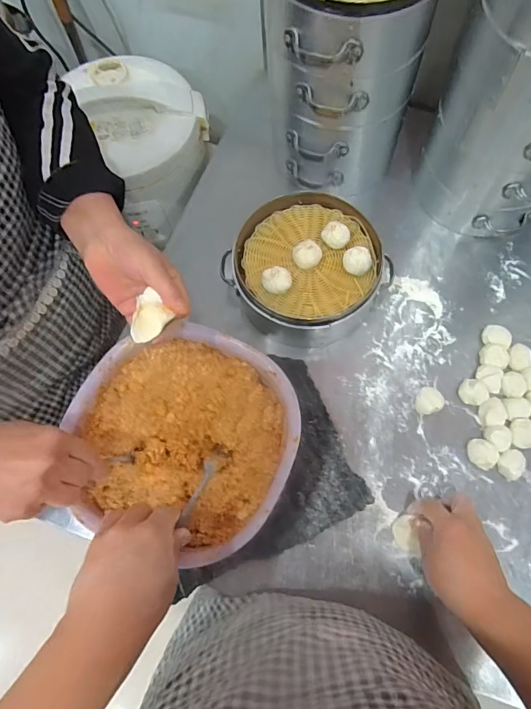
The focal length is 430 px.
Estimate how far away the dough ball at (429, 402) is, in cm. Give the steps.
Opposite edges: (414, 401), (445, 401)
Physical span ≈ 3.9 cm
Span in the image = 445 − 414 = 31 px
Depth = focal length × physical span ÷ span in the image = 430 × 3.9 ÷ 31 = 54.1 cm
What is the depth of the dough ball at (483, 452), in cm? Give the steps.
Opposite edges: (466, 454), (499, 454)
Physical span ≈ 4.1 cm
Span in the image = 499 − 466 = 33 px
Depth = focal length × physical span ÷ span in the image = 430 × 4.1 ÷ 33 = 53.4 cm
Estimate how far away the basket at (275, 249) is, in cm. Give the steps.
Opposite edges: (243, 312), (371, 225)
Physical span ≈ 20.7 cm
Span in the image = √((371 − 243)² + (312 − 225)²) = 155 px
Depth = focal length × physical span ÷ span in the image = 430 × 20.7 ÷ 155 = 57.4 cm
